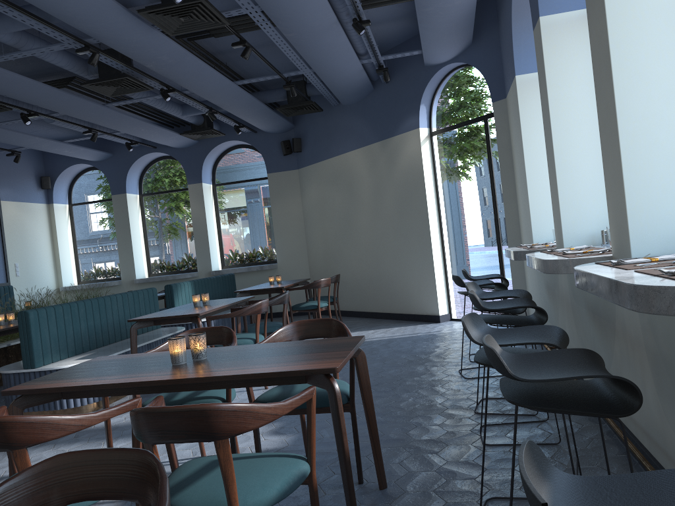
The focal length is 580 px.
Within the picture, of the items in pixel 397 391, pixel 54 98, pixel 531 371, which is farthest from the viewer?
pixel 54 98

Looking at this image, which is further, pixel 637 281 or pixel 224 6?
pixel 224 6

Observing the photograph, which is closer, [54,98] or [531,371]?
[531,371]

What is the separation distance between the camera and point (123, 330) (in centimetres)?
629

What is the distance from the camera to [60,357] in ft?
17.3

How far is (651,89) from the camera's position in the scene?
261 cm

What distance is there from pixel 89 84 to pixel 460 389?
536cm

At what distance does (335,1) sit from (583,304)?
3728 millimetres

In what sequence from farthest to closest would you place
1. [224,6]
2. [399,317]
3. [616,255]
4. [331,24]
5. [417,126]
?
[399,317], [417,126], [224,6], [331,24], [616,255]

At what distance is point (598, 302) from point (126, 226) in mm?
9870

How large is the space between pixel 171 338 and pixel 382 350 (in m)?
4.09

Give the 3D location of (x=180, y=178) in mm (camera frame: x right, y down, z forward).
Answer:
(-3135, -1498, 11706)

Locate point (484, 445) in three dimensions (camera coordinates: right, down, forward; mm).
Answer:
(612, 804, 2438)

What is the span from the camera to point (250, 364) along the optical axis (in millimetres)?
2407

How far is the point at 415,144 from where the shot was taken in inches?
318

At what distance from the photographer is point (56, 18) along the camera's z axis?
5420 mm

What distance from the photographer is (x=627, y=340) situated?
112 inches

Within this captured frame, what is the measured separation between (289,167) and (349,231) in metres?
2.02

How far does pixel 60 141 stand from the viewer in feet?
32.4

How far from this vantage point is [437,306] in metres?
8.02

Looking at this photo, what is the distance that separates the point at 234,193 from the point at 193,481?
9.88 metres

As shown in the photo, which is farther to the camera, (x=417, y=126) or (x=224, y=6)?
(x=417, y=126)

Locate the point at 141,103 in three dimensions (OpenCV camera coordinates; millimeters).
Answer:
(-3137, -2388, 9351)
